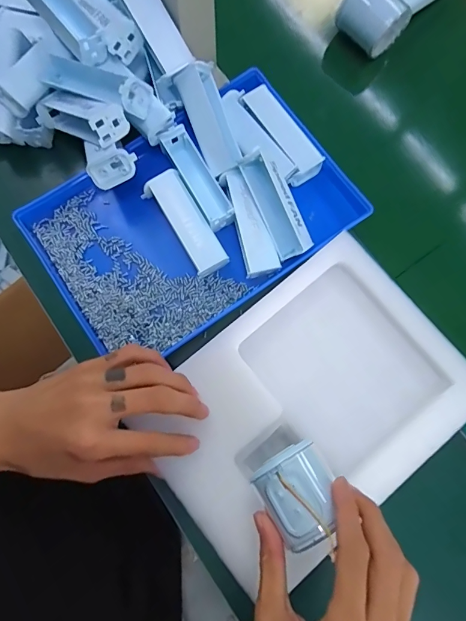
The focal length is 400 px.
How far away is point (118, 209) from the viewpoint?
15.52 inches

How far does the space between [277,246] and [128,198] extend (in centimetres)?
15.7

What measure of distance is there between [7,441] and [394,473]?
301 mm

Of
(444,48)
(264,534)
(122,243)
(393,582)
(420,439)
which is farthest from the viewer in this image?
(444,48)

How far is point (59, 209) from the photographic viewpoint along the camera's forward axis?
388 mm

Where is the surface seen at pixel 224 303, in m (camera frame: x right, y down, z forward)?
(-0.008, -0.007, 0.378)

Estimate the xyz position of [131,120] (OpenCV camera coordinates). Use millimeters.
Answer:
(-89, -167, 342)

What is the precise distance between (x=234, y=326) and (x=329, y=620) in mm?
203

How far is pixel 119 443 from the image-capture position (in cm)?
28.7

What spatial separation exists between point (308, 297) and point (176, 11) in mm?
282

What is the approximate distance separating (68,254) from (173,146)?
5.75 inches

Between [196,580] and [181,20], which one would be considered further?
[196,580]

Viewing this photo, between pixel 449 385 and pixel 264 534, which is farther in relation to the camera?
pixel 449 385

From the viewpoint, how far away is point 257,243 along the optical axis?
14.41 inches

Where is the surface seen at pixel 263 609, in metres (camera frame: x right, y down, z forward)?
(0.020, 0.191, 0.270)

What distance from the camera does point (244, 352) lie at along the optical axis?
1.186ft

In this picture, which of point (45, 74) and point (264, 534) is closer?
point (264, 534)

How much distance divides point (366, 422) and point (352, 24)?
1.310 feet

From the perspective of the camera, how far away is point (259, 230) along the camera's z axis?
369mm

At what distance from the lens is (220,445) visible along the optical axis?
1.112 feet

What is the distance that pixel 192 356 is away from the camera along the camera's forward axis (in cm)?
34.3

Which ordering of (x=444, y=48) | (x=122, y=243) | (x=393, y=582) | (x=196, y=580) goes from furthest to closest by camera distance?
1. (x=444, y=48)
2. (x=196, y=580)
3. (x=122, y=243)
4. (x=393, y=582)

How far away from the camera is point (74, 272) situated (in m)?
0.380
